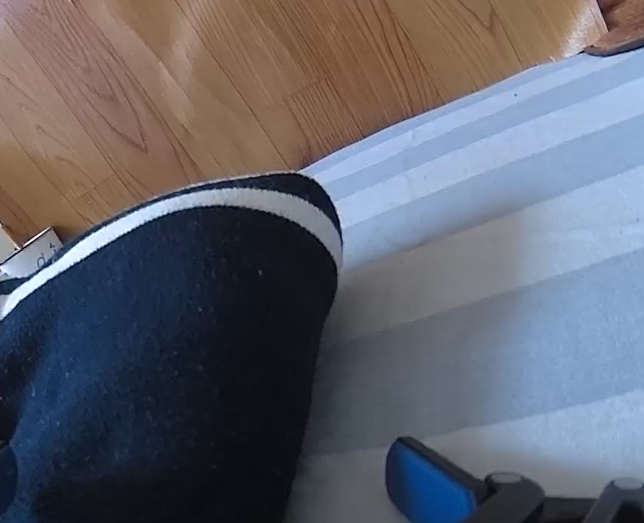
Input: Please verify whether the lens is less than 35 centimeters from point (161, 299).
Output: yes
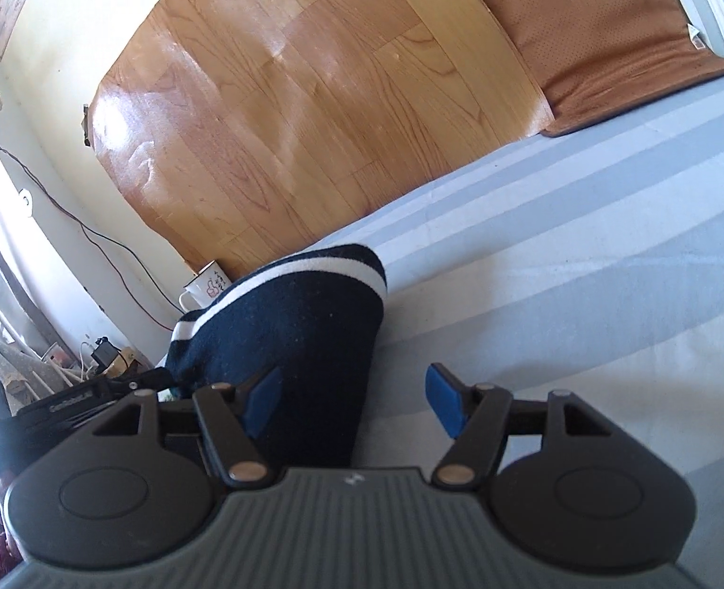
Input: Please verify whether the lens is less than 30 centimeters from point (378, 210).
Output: no
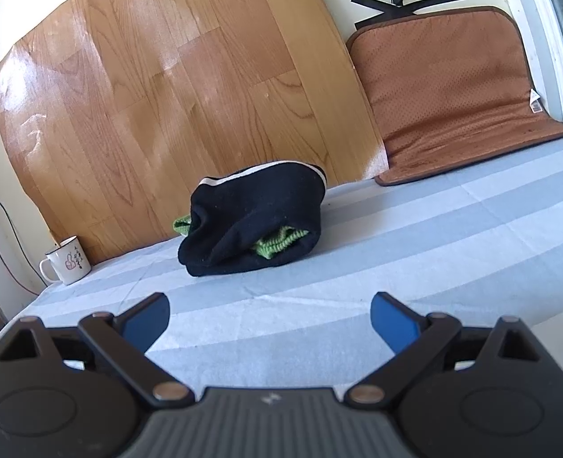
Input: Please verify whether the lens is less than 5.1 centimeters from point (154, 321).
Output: no
